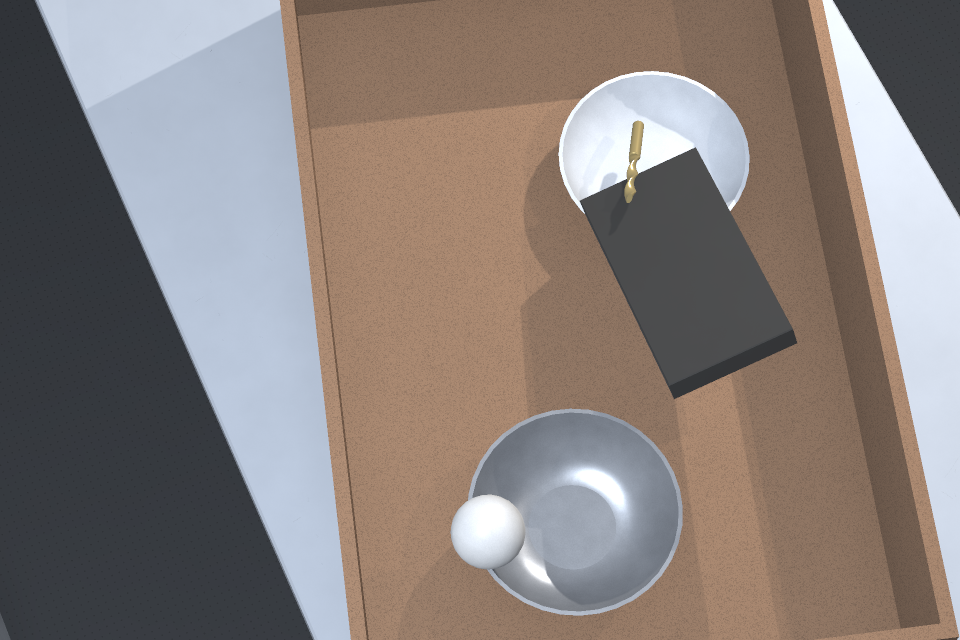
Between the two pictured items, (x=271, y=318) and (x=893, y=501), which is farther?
(x=271, y=318)

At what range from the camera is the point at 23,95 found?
268.5 centimetres

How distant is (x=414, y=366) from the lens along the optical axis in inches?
65.75

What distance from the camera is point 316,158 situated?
173.4 cm

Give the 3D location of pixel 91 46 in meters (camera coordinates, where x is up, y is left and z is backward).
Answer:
(0.218, 0.309, -1.773)

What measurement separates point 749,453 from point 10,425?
114.6 centimetres

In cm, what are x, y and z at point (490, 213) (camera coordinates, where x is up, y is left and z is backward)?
(8.2, -0.8, -171.7)

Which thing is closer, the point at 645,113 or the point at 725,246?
the point at 725,246

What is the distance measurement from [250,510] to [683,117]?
0.937 meters

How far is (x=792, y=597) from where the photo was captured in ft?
5.268

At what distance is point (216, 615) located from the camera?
244.7 cm

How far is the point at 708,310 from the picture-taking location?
1586mm

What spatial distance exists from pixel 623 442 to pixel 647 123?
27.5 cm

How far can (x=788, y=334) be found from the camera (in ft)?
5.127

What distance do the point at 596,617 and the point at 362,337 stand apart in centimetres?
27.6

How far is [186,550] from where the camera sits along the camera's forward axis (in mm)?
2474
